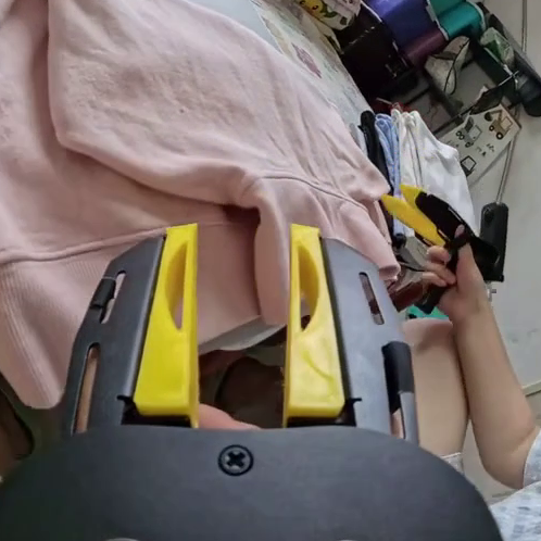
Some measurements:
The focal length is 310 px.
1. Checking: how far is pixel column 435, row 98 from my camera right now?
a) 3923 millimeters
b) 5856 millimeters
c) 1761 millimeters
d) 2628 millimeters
d
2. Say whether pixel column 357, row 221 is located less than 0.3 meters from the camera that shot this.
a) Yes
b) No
b
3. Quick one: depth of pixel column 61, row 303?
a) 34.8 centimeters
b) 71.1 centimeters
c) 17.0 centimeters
c
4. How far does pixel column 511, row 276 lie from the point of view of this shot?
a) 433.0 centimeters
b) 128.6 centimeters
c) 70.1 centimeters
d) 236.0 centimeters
d
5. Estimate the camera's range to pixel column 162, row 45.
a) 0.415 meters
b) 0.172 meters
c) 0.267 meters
c
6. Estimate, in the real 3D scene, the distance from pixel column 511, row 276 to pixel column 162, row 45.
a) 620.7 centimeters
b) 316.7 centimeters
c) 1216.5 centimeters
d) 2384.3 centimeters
b
